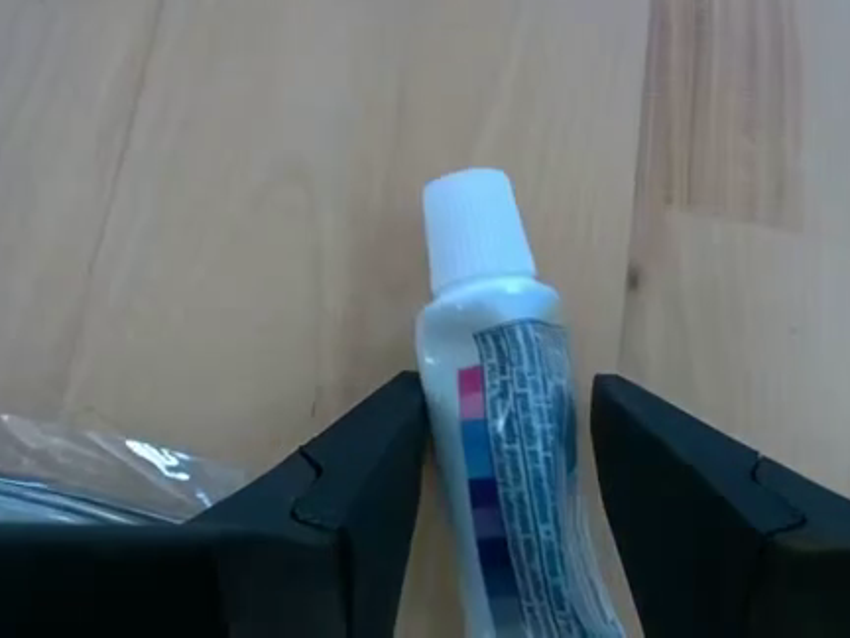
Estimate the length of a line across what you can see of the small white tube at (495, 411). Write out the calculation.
Real span ≈ 2.1 cm
Edges: (431, 424), (572, 397)
Span in the image = √((572 - 431)² + (424 - 397)²) = 144 px
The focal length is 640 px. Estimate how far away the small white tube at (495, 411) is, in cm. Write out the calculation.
Depth = focal length · real span / span in the image = 640 · 2.1 / 144 = 9.3 cm
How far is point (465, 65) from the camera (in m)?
0.12
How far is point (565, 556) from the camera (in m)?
0.09
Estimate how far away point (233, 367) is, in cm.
10.7
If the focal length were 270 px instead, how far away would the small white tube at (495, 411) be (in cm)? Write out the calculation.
Depth = focal length · real span / span in the image = 270 · 2.1 / 144 = 3.9 cm
